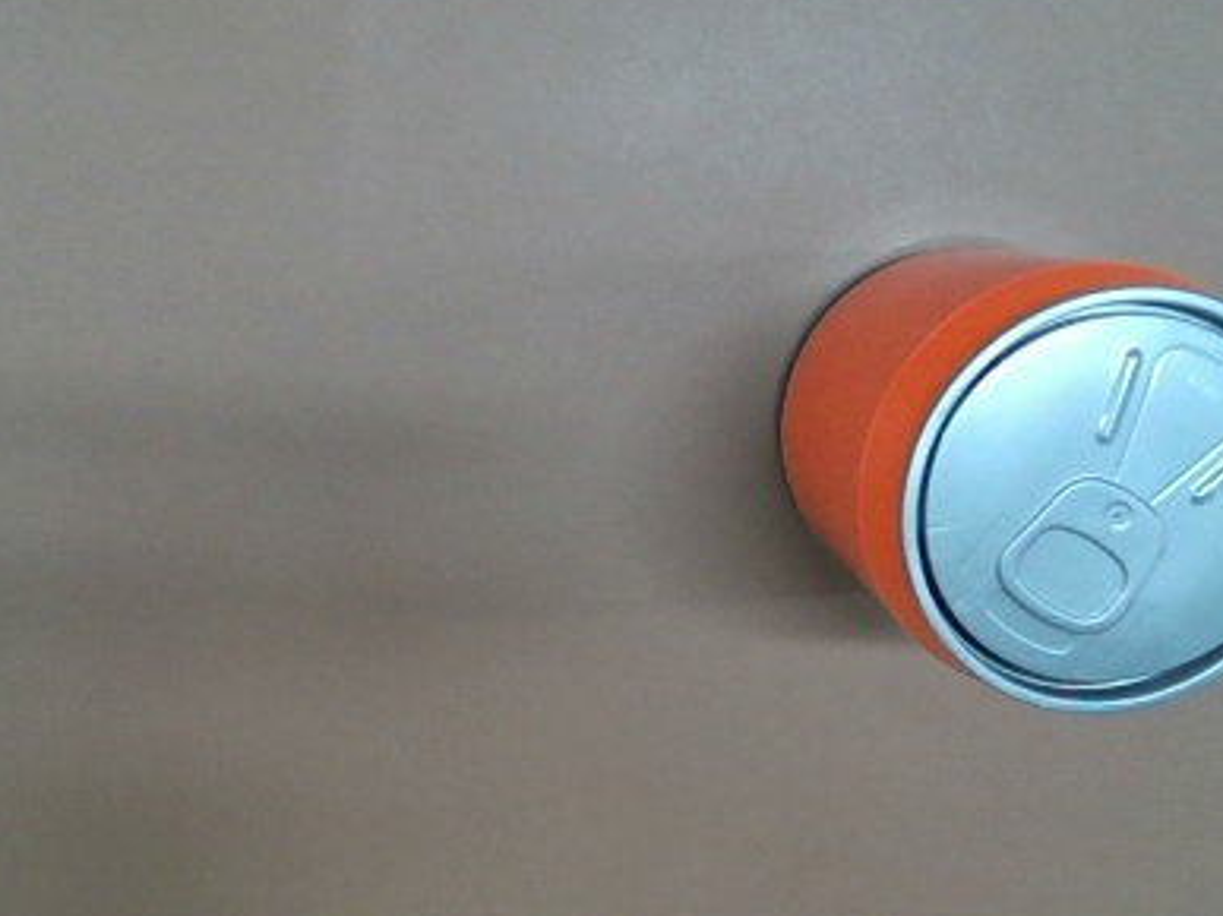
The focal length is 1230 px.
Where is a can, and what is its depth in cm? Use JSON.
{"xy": [1069, 462], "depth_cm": 45.5}
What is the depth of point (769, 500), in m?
0.669
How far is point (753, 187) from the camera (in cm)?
62.9
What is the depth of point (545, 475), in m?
0.667
